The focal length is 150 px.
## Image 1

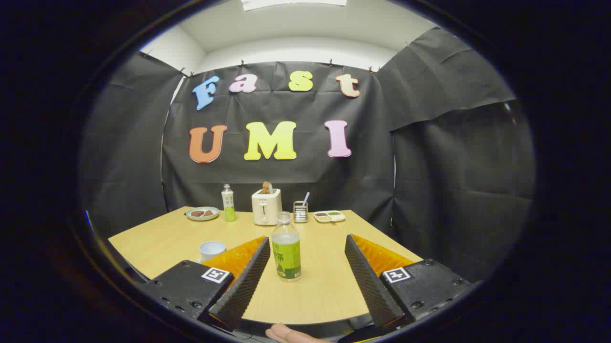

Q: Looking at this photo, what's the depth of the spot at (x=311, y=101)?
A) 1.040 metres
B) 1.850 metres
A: A
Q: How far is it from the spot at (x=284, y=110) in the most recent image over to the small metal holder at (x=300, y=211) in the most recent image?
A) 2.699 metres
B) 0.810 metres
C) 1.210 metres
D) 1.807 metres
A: B
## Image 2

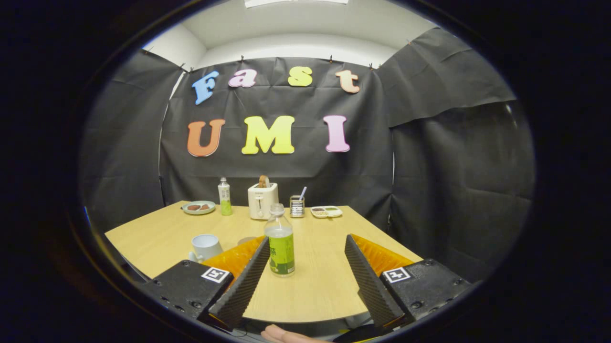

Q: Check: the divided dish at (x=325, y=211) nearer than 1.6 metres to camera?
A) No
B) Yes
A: B
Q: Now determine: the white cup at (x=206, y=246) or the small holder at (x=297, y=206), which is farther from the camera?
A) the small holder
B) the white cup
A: A
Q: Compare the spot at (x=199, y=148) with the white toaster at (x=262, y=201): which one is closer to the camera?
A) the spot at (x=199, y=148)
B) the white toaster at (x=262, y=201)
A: B
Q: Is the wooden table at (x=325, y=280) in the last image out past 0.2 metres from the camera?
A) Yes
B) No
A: A
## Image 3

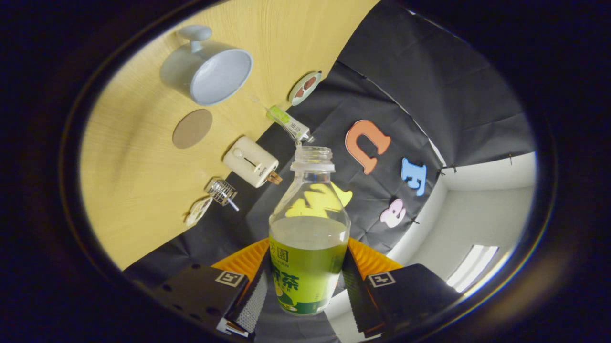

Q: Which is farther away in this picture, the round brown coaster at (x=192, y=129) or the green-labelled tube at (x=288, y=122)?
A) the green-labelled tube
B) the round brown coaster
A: A
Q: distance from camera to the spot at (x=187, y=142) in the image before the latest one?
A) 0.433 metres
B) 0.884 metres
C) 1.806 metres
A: B
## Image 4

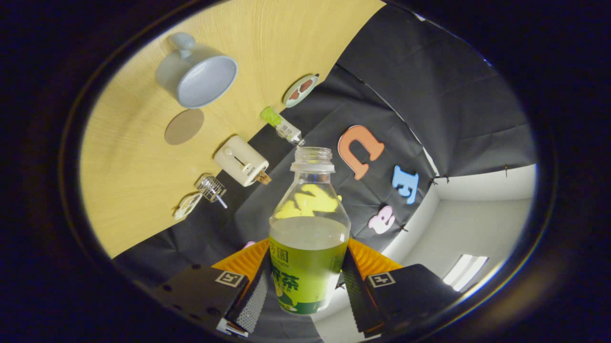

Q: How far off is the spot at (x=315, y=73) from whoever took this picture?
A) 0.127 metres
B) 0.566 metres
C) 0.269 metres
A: B
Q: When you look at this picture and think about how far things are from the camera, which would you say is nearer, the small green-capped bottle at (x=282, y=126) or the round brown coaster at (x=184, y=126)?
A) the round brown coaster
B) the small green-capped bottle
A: A
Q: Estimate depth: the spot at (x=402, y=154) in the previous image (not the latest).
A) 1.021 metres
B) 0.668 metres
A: A
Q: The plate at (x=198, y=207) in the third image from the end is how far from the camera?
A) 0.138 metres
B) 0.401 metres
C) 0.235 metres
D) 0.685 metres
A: D
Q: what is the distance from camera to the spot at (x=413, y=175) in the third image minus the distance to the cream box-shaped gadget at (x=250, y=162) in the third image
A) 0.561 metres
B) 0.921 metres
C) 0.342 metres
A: A
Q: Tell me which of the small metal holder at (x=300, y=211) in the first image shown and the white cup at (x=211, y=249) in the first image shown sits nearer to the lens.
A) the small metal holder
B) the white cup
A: B
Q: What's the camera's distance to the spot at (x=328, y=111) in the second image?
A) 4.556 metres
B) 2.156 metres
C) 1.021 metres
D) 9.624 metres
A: C
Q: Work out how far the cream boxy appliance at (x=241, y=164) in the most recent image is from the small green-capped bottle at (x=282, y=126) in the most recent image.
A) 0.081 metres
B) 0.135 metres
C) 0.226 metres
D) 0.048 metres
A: C
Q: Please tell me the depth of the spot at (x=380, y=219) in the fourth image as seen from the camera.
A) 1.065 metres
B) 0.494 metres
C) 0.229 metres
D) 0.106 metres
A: A
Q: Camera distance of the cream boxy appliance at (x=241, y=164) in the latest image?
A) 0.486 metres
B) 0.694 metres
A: A
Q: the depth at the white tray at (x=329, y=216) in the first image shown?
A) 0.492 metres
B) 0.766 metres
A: B
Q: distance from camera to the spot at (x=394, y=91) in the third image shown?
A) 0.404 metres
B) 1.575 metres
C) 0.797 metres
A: C
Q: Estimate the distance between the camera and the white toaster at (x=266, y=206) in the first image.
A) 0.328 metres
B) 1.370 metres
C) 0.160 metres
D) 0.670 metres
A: D
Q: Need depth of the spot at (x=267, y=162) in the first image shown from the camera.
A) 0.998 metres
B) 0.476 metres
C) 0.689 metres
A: A
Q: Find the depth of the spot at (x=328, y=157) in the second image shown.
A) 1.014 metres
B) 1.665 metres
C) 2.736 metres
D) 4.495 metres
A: A
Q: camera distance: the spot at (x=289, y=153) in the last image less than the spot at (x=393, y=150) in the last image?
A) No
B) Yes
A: B
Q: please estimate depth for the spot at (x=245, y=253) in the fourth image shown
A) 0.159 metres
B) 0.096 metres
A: B
